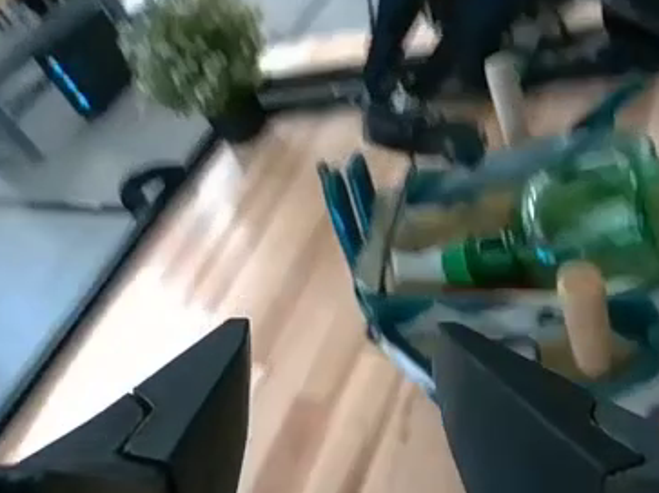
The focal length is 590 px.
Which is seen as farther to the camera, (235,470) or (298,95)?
(298,95)

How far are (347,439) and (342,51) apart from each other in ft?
1.95

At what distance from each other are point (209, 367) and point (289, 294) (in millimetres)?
494

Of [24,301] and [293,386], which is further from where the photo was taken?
[24,301]

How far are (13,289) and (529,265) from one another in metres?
2.73

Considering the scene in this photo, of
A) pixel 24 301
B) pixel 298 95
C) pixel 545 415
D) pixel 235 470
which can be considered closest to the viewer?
pixel 545 415

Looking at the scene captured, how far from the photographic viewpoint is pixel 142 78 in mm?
694

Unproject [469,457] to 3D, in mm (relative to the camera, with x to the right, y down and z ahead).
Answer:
(21, 32, 90)

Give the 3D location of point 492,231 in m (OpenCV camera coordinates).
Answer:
(0.096, -0.009, 0.358)

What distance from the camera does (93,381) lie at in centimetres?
60.0

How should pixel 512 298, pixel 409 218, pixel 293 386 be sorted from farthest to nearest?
1. pixel 293 386
2. pixel 409 218
3. pixel 512 298

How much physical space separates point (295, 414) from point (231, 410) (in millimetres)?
408

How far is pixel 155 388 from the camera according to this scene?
0.07m

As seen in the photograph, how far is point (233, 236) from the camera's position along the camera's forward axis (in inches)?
26.59

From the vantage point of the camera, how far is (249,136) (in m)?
0.80

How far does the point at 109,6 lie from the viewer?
343.7cm

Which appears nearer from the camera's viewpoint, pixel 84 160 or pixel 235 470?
pixel 235 470

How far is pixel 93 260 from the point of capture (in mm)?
2452

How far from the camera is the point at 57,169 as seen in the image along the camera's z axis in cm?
325.6

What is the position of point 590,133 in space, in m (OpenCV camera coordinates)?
(0.147, -0.064, 0.343)

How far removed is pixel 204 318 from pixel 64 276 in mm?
2120

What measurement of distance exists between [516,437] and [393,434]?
376mm

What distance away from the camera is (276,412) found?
19.11 inches
